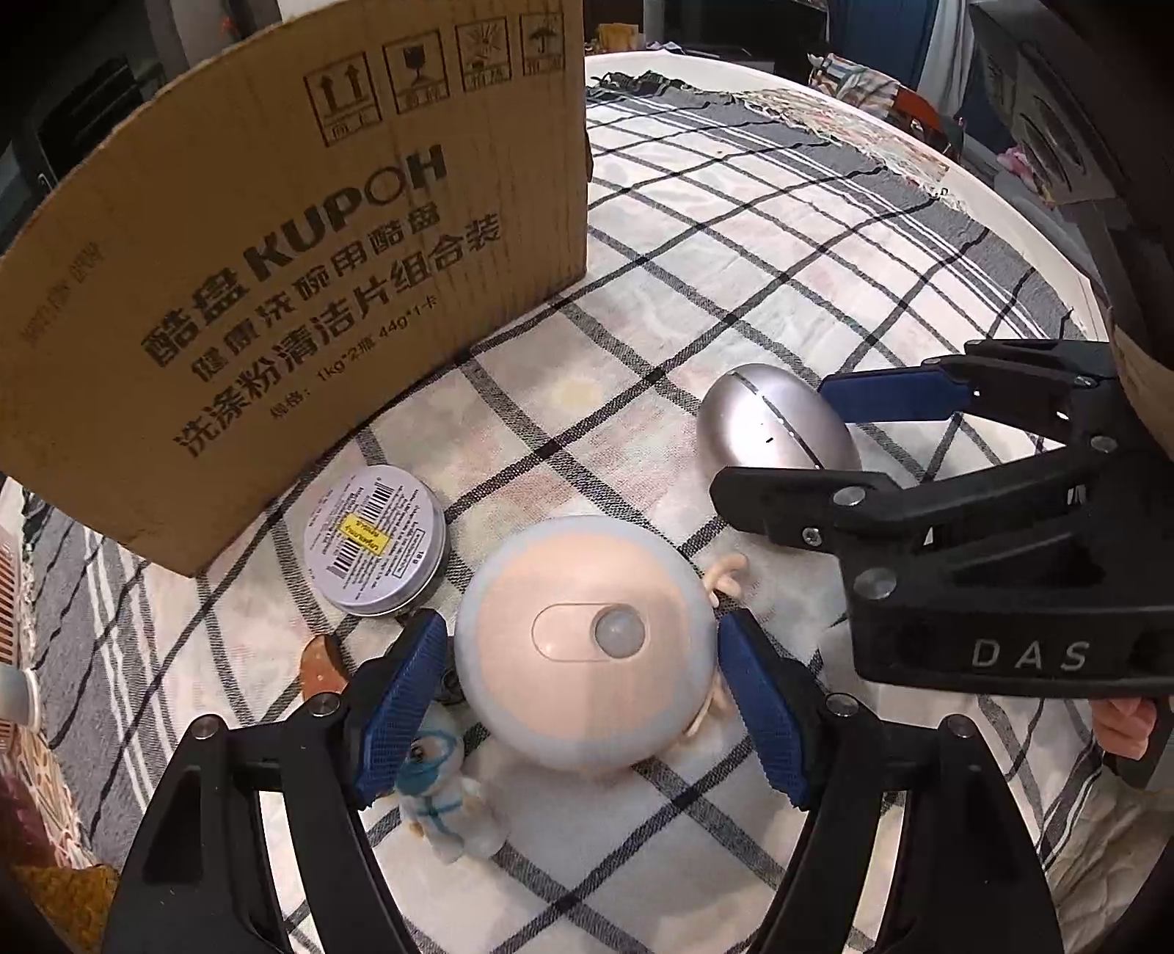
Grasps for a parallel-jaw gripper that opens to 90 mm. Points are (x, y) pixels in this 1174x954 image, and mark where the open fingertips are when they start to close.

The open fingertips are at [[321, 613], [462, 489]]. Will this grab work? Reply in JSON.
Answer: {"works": true}

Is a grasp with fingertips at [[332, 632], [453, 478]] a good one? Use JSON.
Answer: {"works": true}

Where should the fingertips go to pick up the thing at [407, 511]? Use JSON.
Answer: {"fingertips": [[316, 611], [467, 488]]}

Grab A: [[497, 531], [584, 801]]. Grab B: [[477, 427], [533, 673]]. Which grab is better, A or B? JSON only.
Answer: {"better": "A", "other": "finger_hits_object"}

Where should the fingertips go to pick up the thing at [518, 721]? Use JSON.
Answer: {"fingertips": [[557, 514], [621, 787]]}

